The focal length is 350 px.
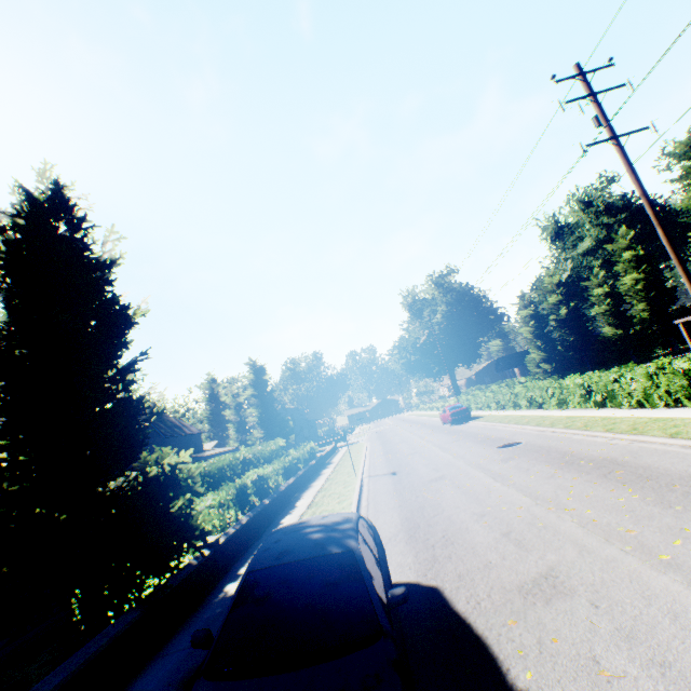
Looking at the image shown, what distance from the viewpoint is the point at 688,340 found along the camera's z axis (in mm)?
21531

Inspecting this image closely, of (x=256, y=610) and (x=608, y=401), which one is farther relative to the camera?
(x=608, y=401)

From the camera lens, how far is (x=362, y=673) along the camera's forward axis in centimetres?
271

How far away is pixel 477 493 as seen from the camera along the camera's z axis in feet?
31.6

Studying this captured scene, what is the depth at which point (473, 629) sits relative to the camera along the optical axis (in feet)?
14.4

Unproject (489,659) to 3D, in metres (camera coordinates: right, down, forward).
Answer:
(1.61, 3.49, 3.85)

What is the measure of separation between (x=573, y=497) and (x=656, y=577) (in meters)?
3.37

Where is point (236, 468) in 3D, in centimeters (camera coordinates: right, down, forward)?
(-716, 809, 2281)

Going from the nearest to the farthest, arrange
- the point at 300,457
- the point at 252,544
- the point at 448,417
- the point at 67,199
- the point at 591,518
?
the point at 591,518 < the point at 67,199 < the point at 252,544 < the point at 300,457 < the point at 448,417

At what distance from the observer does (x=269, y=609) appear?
3.44 meters

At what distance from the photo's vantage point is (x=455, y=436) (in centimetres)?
2236

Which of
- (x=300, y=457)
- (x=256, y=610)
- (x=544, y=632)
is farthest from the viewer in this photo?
(x=300, y=457)

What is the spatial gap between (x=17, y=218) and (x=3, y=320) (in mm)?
2457

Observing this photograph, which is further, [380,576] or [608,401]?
[608,401]

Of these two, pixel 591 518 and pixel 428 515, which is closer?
pixel 591 518

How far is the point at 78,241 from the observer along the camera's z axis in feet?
27.6

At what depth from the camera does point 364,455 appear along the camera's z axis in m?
25.7

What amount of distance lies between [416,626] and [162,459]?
746cm

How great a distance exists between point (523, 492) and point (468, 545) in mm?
2895

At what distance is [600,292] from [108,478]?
169ft

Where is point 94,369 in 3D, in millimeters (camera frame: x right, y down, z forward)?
(-5747, 556, 7910)

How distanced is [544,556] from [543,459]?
6487mm

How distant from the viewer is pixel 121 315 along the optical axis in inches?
315
